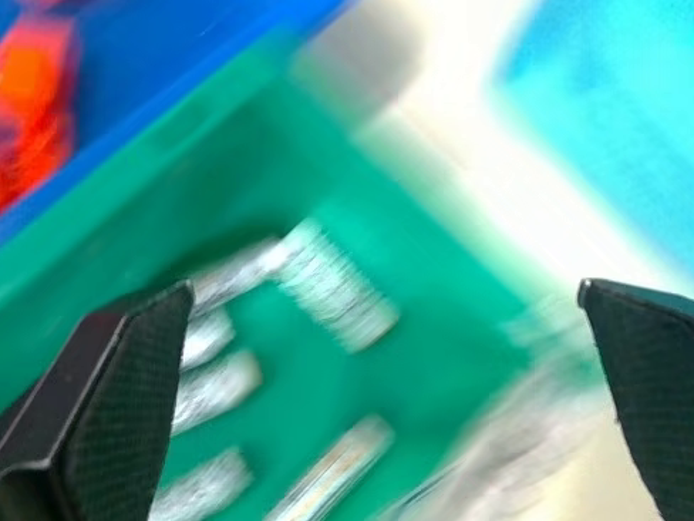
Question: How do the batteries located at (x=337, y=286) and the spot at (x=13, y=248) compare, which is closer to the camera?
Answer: spot at (x=13, y=248)

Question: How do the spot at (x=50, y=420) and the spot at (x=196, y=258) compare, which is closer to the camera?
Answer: spot at (x=50, y=420)

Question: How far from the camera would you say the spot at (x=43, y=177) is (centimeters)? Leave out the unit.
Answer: 17.4

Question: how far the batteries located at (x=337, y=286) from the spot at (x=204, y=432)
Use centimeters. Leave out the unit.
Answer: 6.7

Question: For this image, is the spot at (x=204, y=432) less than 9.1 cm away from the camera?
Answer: no

